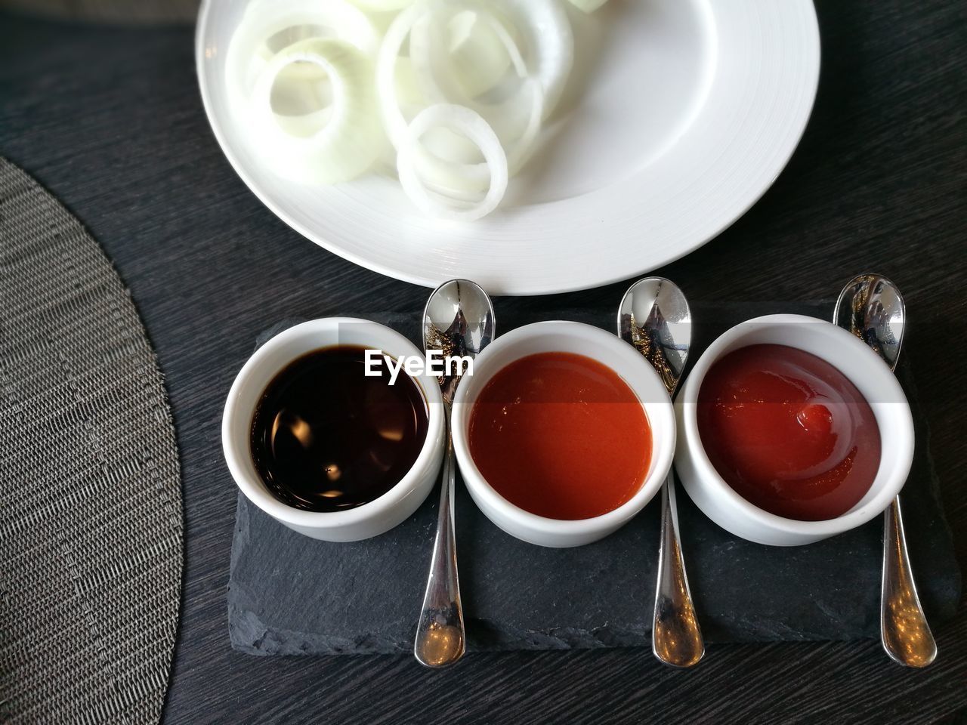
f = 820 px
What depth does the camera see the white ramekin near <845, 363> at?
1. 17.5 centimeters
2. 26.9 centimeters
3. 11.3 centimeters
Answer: 2
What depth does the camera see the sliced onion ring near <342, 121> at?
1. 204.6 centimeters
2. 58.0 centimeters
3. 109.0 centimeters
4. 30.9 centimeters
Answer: 4
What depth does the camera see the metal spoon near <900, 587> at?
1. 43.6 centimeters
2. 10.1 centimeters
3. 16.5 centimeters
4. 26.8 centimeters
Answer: 4
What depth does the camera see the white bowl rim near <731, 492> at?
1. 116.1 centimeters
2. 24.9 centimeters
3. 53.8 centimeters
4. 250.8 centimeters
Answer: 2
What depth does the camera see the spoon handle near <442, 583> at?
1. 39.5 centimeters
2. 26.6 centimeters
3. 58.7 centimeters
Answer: 2
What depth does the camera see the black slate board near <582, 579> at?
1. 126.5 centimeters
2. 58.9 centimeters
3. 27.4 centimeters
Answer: 3
